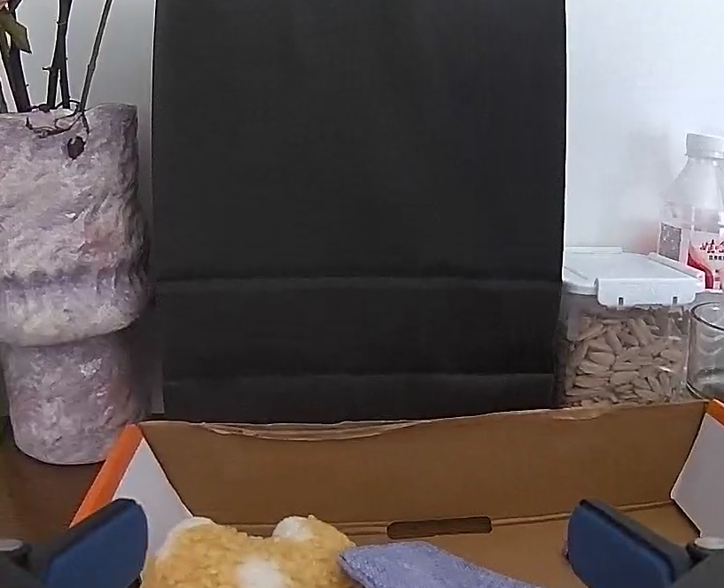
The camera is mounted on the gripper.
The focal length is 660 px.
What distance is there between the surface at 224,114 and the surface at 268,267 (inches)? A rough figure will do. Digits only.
4
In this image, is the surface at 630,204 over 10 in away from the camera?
yep
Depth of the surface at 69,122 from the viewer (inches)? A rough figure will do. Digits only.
14
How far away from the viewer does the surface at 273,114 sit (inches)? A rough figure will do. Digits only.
15
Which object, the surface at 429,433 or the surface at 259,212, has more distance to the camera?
surface at 259,212
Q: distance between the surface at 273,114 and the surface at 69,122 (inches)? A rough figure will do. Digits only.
5
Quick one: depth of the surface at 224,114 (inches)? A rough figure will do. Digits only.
15
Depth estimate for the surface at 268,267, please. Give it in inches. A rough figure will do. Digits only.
16
